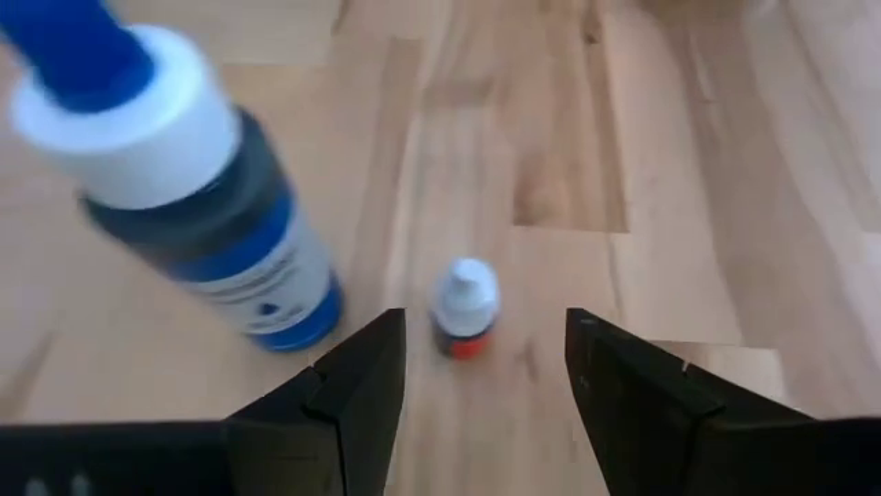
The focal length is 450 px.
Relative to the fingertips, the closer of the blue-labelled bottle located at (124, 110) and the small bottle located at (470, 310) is the small bottle.
